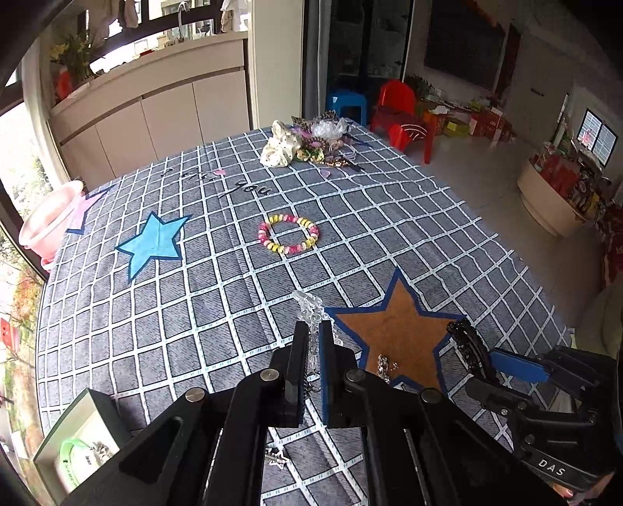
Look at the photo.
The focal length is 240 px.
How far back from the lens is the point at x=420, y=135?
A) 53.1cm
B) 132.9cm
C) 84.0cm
B)
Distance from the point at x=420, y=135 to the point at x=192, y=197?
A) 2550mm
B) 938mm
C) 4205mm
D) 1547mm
D)
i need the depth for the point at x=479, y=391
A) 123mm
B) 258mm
A)
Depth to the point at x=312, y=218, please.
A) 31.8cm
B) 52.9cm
A)
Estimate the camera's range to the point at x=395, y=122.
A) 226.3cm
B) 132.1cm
B)
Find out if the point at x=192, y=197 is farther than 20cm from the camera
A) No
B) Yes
B)
